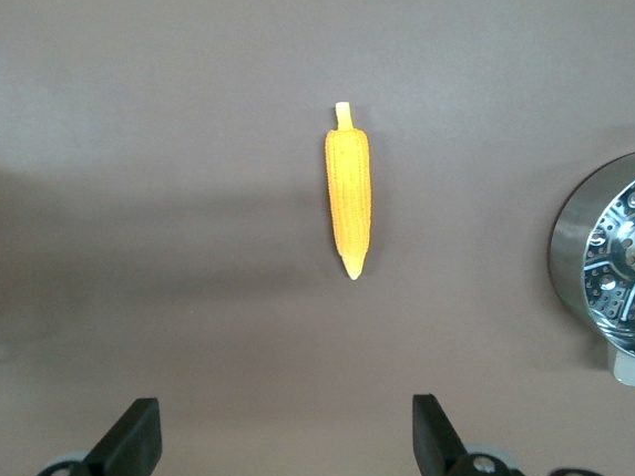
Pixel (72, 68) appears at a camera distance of 20.6 in.
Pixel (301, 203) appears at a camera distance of 21.3 in.
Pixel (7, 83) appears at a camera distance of 21.0 in.
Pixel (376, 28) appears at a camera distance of 19.3 in.
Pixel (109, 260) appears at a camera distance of 22.7 in.
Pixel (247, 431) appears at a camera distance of 24.5 in.
